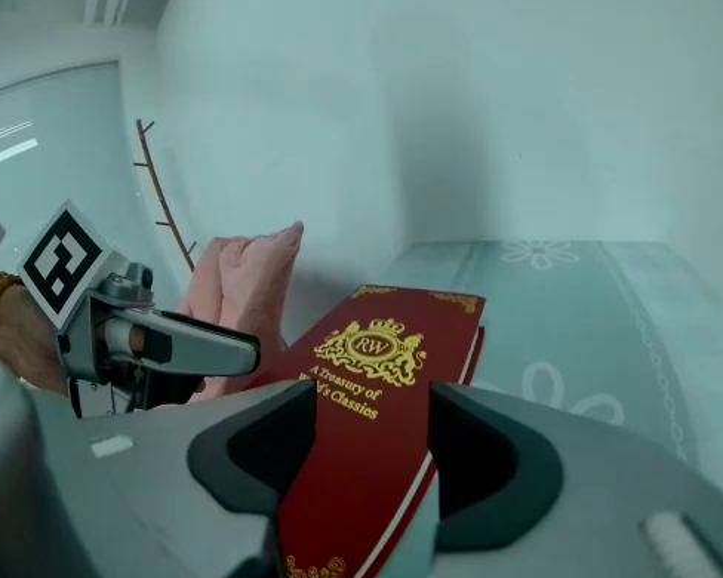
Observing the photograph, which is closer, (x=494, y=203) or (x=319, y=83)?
(x=494, y=203)

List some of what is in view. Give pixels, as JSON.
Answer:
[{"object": "seat", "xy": [602, 301]}, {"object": "book", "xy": [372, 378]}]

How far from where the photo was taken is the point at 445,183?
447 millimetres

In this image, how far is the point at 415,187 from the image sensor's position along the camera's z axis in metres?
0.489

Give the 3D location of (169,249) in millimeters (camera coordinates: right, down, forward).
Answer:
(-1344, -255, 1302)

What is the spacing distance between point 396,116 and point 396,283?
14.94 inches

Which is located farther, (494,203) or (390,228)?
(390,228)

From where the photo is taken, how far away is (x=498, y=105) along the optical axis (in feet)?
1.007

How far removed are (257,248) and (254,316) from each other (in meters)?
0.260

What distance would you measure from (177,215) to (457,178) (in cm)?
175.9

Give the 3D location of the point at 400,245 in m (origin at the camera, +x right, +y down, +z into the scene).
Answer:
(0.105, -0.118, 0.590)

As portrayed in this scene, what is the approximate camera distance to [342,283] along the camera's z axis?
78.7cm

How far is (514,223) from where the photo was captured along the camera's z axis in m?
0.406

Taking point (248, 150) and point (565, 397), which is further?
point (248, 150)

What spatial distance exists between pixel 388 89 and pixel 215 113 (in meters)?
0.847

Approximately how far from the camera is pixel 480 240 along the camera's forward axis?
0.467m

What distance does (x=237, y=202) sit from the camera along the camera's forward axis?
925 millimetres

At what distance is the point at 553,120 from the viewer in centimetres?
26.5
